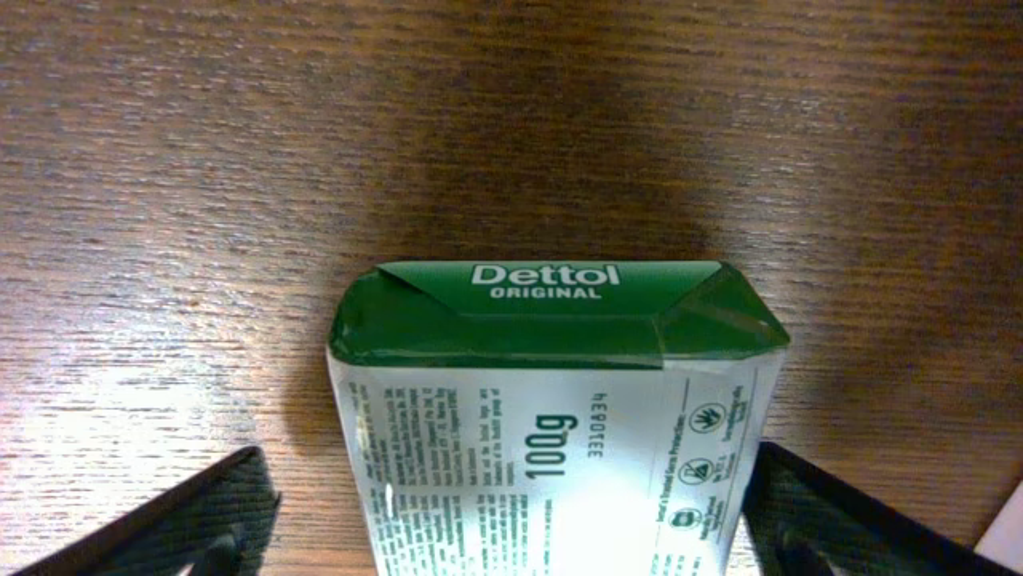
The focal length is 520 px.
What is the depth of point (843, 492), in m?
0.07
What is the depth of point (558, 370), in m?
0.06
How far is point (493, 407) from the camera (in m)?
0.06
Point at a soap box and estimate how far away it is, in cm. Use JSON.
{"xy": [552, 402], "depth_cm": 6.0}
